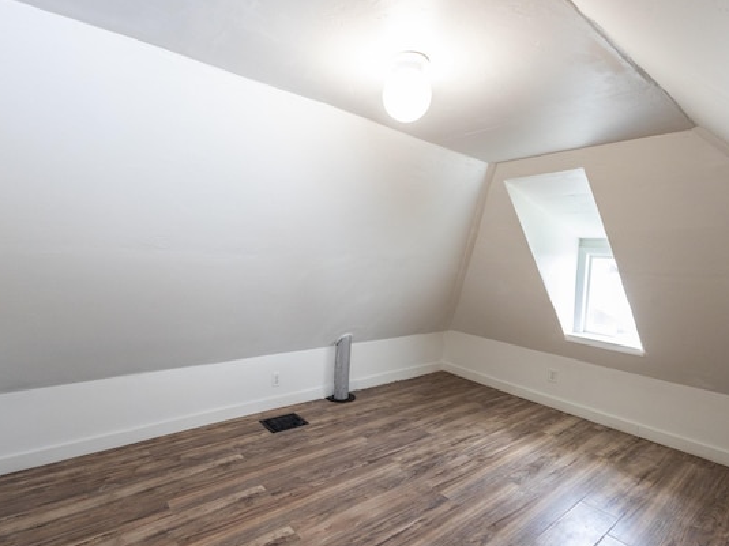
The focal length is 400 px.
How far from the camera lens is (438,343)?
475 cm

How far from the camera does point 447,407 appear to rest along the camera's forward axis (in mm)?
3663

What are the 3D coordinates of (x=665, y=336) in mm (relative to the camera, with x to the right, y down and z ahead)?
(2203, 468, 2814)

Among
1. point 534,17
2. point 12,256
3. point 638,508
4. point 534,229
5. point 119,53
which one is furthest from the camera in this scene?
point 534,229

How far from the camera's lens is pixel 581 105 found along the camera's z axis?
1892mm

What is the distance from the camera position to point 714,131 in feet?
5.97

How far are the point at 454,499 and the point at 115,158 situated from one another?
2.48m

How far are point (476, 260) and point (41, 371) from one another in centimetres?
334

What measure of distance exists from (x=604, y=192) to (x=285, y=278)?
7.22 ft

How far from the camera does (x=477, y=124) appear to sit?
221 centimetres

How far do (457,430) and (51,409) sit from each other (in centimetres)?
281

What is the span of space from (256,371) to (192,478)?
1012 mm

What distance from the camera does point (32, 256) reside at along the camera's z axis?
1918 mm

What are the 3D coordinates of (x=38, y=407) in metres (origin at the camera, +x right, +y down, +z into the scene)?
(-1.97, 0.82, 2.46)

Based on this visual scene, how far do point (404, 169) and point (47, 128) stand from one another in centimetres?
182

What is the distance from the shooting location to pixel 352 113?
2.18 meters

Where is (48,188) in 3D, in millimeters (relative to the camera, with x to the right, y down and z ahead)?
(-1341, -359, 1736)

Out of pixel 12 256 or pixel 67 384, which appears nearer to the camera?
pixel 12 256

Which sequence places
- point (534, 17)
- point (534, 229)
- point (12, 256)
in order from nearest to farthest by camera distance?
point (534, 17), point (12, 256), point (534, 229)

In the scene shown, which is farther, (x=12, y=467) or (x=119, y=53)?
(x=12, y=467)

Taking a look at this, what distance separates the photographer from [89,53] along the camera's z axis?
4.93 ft

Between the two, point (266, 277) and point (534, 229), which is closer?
point (266, 277)

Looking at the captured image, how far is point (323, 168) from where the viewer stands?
2326 mm
